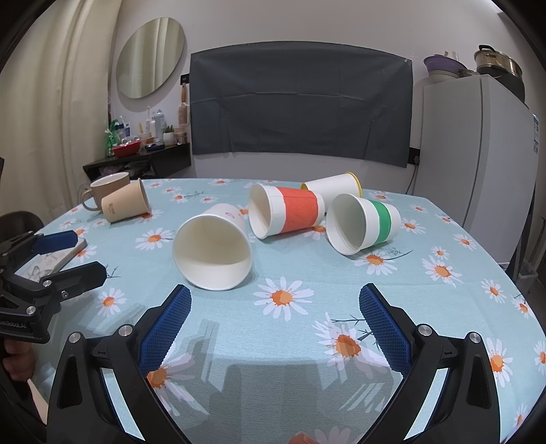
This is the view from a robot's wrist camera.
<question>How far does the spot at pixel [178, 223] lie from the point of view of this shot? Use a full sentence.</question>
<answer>The spot at pixel [178, 223] is at a depth of 12.5 inches.</answer>
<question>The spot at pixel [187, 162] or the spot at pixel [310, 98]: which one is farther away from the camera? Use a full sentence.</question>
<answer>Comparing how far the spot at pixel [187, 162] and the spot at pixel [310, 98] are from the camera, the farther is the spot at pixel [187, 162].</answer>
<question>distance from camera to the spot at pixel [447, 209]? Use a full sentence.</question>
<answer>The image puts the spot at pixel [447, 209] at a depth of 25.0 inches.</answer>
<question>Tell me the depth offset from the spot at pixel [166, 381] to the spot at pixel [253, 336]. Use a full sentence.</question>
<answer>The extra depth of the spot at pixel [253, 336] over the spot at pixel [166, 381] is 1.8 inches.</answer>
